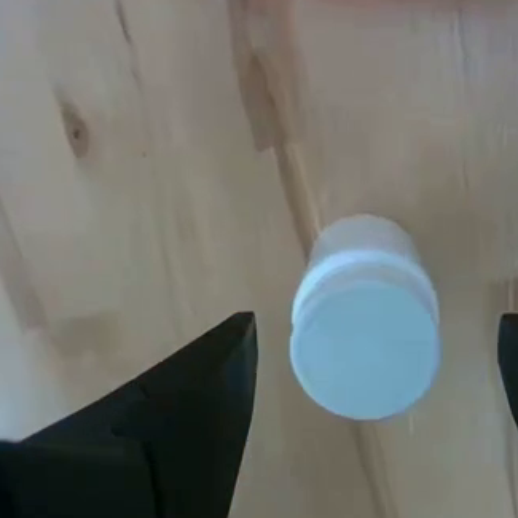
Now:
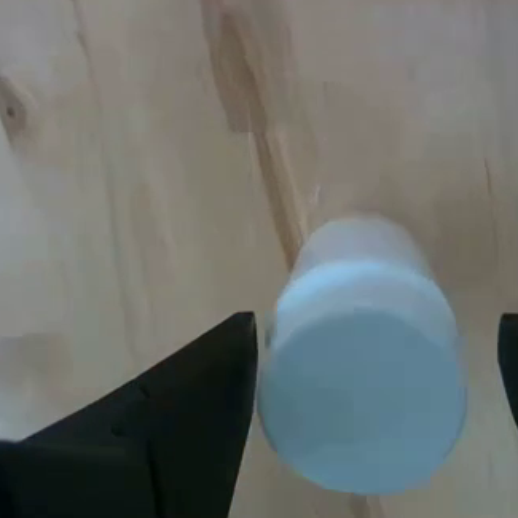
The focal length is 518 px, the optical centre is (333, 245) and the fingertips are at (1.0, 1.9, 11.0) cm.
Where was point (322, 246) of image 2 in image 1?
[332, 239]
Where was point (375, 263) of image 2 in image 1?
[374, 253]
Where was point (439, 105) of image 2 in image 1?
[424, 122]
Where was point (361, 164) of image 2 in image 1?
[362, 171]
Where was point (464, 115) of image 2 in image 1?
[445, 129]
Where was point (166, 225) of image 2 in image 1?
[204, 226]
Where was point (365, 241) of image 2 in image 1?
[366, 235]
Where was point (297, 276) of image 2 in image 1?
[312, 267]
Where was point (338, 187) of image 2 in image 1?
[345, 189]
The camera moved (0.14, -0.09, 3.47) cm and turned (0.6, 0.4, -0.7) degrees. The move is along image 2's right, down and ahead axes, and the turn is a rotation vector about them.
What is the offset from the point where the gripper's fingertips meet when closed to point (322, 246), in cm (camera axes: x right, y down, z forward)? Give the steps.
Match in image 1: (332, 239)
Lens distortion: small
Corrected for the turn = (332, 239) rotated by (-0.6, -0.4, 0.7) degrees = (328, 244)
Disparity in x = 328 - 322 = 6 px, too small to triangulate
Depth: about 12.6 cm
Right of the camera = (x - centre x) * depth / focal length = (322 - 333) * 12.6 / 518 = -0.3 cm
Down from the camera = (y - centre y) * depth / focal length = (246 - 245) * 12.6 / 518 = 0.0 cm
Offset = (right, down, depth) - fingertips = (-0.3, 0.0, 12.6) - (1.0, 1.9, 11.0) = (-1.3, -1.9, 1.6) cm
Between the fingers? no
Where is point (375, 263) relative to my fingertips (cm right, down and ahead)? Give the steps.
Match in image 1: (374, 253)
Lens distortion: small
Corrected for the turn = (374, 253) rotated by (-0.6, -0.4, 0.7) degrees = (370, 259)
Disparity in x = 370 - 375 = -5 px, too small to triangulate
Depth: about 10.1 cm
Right of the camera = (x - centre x) * depth / focal length = (375 - 333) * 10.1 / 518 = 0.8 cm
Down from the camera = (y - centre y) * depth / focal length = (263 - 245) * 10.1 / 518 = 0.4 cm
Offset = (right, down, depth) - fingertips = (0.8, 0.4, 10.1) - (1.0, 1.9, 11.0) = (-0.2, -1.5, -0.9) cm
Between the fingers? maybe
